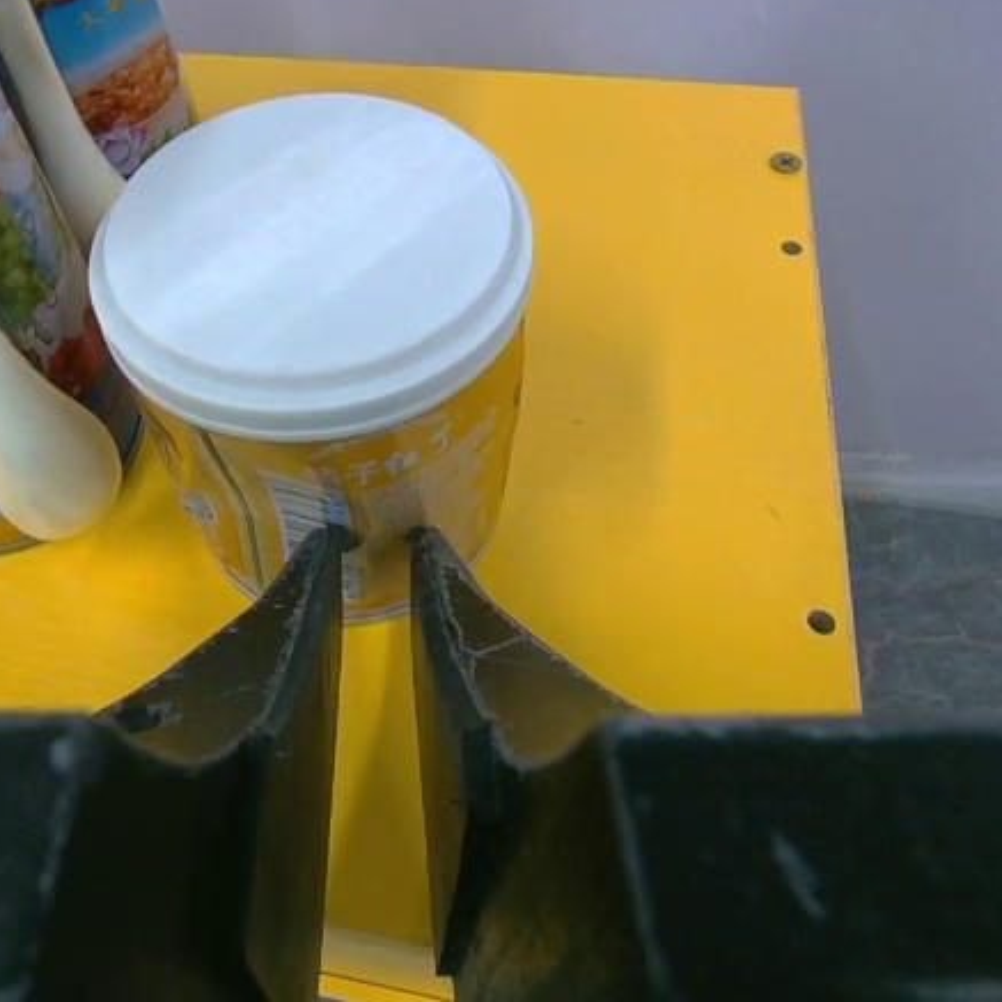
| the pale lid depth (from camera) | 12.8 cm |
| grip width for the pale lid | 6.4 cm |
